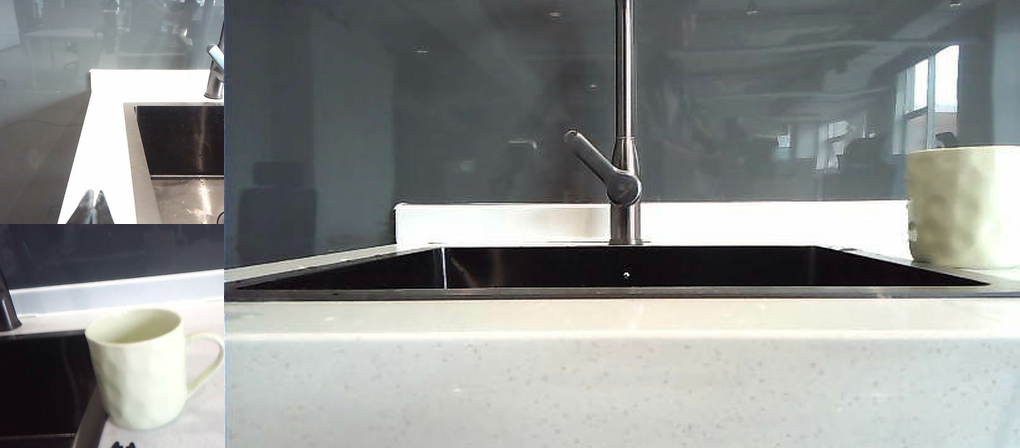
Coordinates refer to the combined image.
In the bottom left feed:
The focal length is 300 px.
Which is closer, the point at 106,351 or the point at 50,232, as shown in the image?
the point at 106,351

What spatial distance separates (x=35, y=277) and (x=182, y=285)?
30.2 centimetres

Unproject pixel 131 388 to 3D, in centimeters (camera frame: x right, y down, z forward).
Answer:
(1.6, 4.4, 24.9)

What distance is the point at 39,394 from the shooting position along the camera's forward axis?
37.4 cm

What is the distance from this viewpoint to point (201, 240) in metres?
0.555

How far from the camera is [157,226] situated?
0.559 m

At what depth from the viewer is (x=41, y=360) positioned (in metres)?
0.458

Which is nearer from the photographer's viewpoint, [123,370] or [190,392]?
[123,370]

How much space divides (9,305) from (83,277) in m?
0.150

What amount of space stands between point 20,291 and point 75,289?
4.61 inches

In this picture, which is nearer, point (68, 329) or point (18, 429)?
point (18, 429)

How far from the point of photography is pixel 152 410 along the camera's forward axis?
10.14 inches

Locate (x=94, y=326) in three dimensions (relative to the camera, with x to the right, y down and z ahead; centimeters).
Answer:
(-1.6, -0.9, 28.2)

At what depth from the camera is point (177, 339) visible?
0.244m

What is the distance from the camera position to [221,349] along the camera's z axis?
0.845 ft

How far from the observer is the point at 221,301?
1.850ft

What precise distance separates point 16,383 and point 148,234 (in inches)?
14.09
